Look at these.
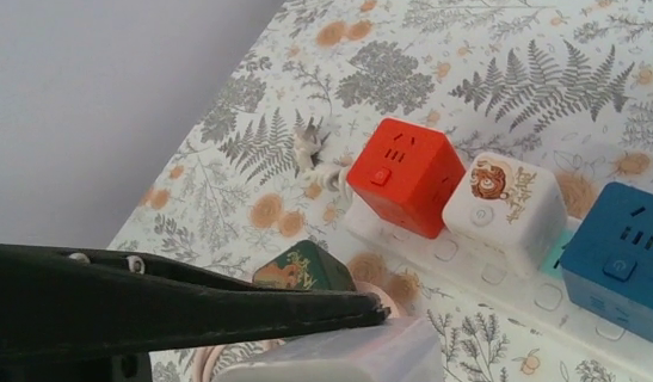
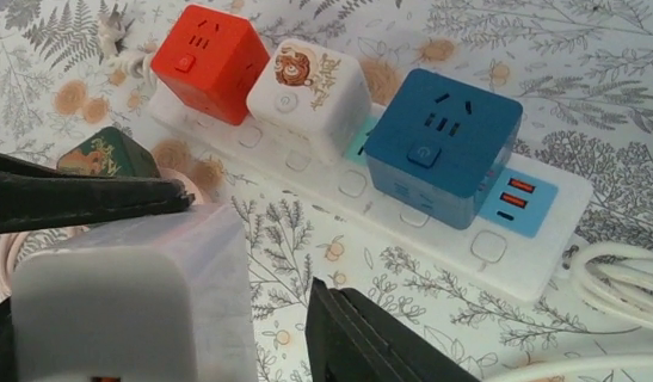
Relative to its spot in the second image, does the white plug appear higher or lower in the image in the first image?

Lower.

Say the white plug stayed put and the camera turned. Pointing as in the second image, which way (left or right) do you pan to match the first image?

Left.

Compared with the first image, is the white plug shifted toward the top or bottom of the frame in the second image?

Top.

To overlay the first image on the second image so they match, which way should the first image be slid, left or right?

Left.

